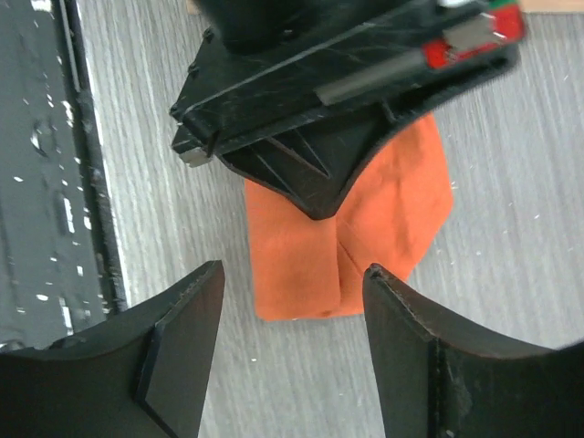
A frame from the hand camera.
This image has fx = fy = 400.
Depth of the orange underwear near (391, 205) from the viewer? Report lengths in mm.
224
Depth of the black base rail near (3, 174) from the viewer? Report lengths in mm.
195
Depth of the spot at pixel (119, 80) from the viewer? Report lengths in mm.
208
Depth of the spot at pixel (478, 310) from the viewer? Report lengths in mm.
239
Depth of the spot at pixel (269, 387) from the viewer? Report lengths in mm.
214
